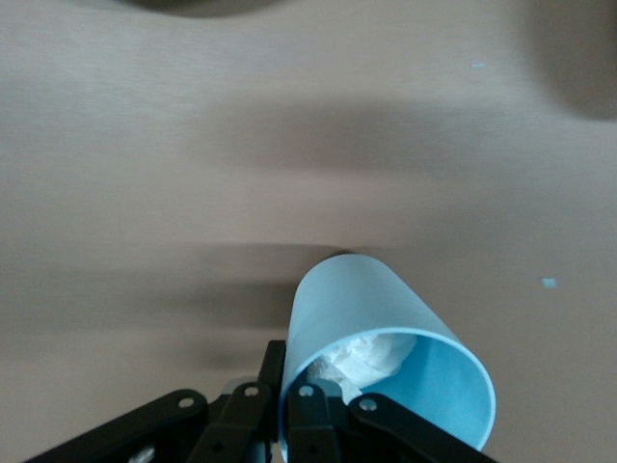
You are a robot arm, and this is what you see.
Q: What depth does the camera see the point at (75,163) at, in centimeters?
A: 17.5 centimeters from the camera.
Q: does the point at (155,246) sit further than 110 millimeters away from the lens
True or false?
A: True
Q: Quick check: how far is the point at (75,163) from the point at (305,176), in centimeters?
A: It comes to 10.9 centimeters.
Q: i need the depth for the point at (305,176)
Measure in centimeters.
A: It's roughly 18.8 centimeters from the lens.
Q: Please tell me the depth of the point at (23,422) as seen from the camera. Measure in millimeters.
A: I'd say 218 millimeters.
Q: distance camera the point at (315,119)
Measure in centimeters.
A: Close to 18.0 centimeters.
